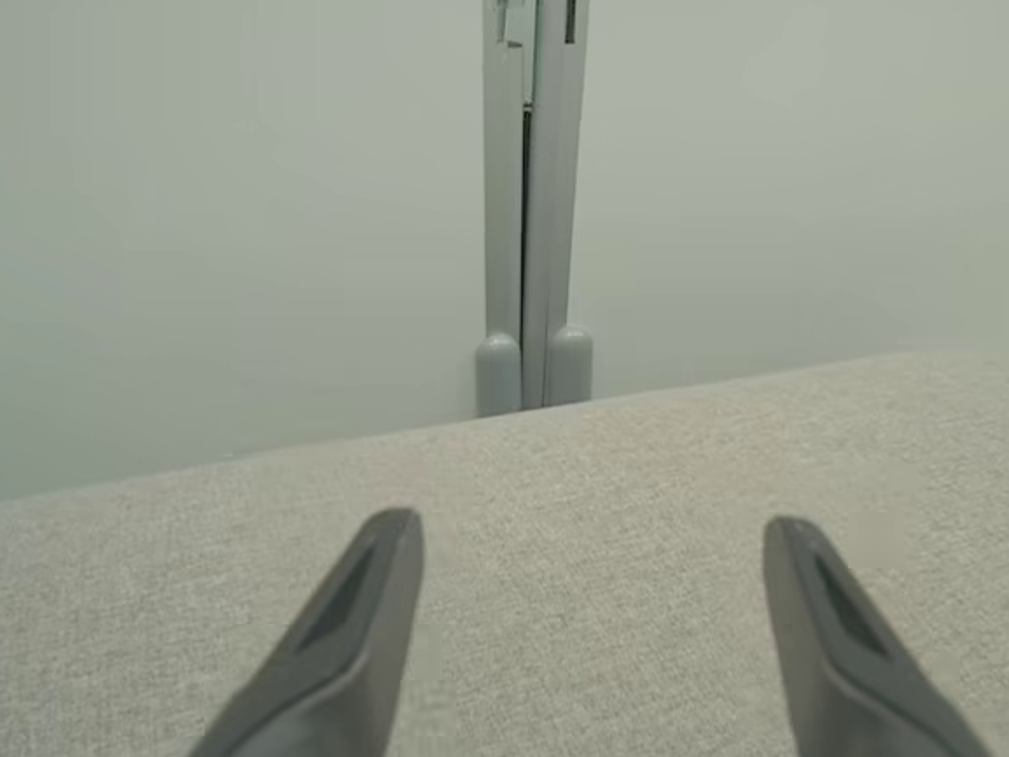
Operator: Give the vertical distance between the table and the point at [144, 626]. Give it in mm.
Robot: Around 0mm.
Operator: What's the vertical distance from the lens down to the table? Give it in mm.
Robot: Around 193mm.
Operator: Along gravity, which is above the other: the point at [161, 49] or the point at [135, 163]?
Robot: The point at [161, 49].
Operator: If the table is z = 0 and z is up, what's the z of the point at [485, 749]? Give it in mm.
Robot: Around 0mm.
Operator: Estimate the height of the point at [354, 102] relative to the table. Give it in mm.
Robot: Around 59mm.
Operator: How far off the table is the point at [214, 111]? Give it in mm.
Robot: Around 57mm.
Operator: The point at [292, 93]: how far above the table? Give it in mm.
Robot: Around 66mm.
